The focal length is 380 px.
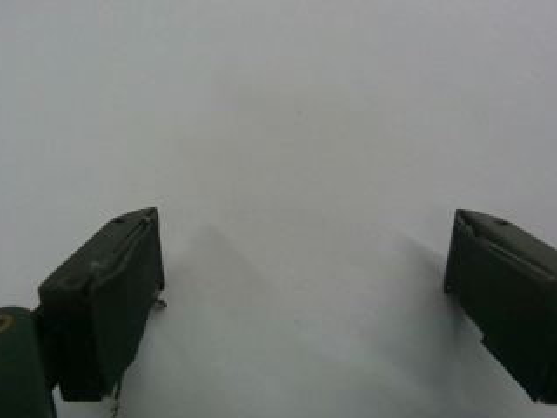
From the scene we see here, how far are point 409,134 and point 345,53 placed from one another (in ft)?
0.15

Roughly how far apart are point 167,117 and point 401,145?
3.22 inches

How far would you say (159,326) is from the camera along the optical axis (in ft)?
0.33

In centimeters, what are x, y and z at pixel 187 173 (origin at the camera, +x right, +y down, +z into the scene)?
(-3.0, -1.2, 12.2)

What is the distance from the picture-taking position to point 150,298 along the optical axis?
8.2 centimetres

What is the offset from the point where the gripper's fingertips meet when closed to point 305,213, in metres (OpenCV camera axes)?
(0.001, -0.005, 0.004)

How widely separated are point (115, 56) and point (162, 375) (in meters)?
0.12

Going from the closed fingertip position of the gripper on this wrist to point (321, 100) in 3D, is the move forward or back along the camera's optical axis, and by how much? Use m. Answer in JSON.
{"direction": "forward", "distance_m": 0.026}

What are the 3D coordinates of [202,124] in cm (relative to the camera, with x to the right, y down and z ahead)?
(-2.7, -3.0, 13.2)

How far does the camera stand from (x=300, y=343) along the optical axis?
0.326ft

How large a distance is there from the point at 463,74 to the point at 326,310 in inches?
4.29

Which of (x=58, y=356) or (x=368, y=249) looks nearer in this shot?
(x=58, y=356)

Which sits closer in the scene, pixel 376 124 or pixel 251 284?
pixel 251 284

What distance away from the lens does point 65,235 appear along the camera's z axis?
4.39 inches

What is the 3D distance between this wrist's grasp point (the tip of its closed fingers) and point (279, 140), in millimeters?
35

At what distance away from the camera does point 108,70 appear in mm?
144

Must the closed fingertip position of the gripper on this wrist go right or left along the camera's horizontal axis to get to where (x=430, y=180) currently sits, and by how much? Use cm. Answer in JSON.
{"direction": "right", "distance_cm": 4.2}

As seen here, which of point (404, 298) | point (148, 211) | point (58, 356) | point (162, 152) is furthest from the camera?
point (162, 152)

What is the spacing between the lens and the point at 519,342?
6.9cm

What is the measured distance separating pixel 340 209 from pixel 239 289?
39mm

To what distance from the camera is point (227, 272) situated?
0.11 meters

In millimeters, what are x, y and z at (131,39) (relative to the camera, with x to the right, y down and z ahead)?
(-60, -69, 153)

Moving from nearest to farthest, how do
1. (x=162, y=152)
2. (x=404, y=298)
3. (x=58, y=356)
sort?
(x=58, y=356), (x=404, y=298), (x=162, y=152)

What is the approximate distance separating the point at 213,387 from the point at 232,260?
0.03 meters

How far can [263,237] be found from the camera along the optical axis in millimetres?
113

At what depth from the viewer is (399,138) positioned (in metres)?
0.13
